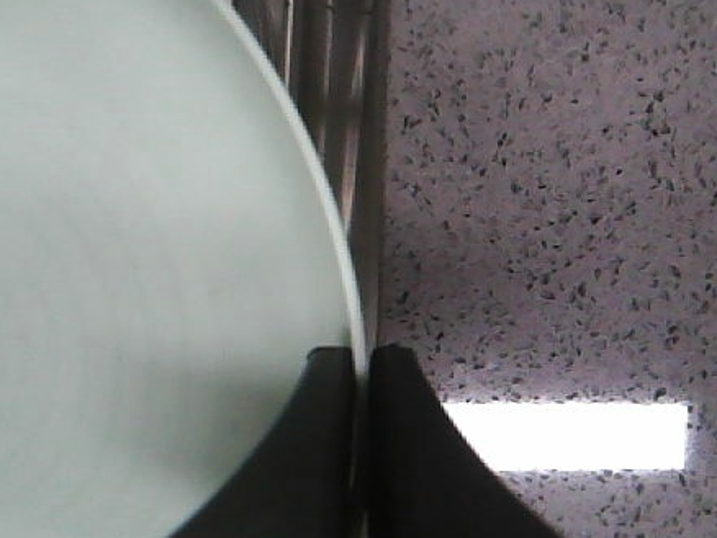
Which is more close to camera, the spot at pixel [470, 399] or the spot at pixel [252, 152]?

the spot at pixel [252, 152]

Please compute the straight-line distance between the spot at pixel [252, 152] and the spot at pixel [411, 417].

6.7 centimetres

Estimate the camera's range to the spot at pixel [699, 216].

20.9 centimetres

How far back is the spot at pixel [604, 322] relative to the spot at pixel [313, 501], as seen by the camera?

12.8 centimetres

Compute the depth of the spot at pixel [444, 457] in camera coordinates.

8.8 centimetres

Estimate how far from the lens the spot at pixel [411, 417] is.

9.6 centimetres

